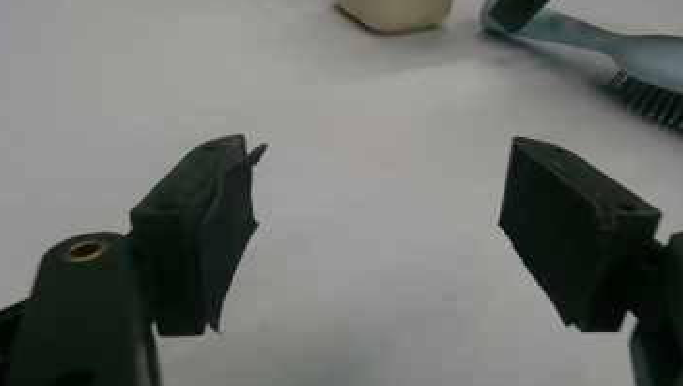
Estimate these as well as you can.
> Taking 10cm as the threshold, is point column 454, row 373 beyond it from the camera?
yes
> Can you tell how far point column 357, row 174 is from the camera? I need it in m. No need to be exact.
about 0.20m
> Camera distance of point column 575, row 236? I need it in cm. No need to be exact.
about 8cm
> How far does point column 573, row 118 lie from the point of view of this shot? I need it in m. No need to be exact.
about 0.26m
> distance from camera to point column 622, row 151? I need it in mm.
about 236mm
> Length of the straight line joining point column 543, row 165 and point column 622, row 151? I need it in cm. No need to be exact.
about 19cm
